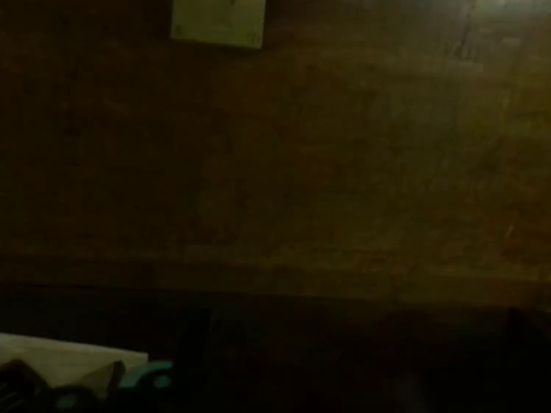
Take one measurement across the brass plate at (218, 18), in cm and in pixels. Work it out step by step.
True span ≈ 8.0 cm
Edges: (171, 14), (264, 19)
Span in pixels = sqrt((264 - 171)^2 + (19 - 14)^2) = 93 px
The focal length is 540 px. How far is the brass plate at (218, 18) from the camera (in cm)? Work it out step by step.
Depth = focal length * true span / span in pixels = 540 * 8.0 / 93 = 46.5 cm
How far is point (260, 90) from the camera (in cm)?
50.3
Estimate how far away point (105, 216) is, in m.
0.55
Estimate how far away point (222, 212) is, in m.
0.56
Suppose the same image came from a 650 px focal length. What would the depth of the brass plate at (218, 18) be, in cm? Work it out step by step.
Depth = focal length * true span / span in pixels = 650 * 8.0 / 93 = 55.9 cm
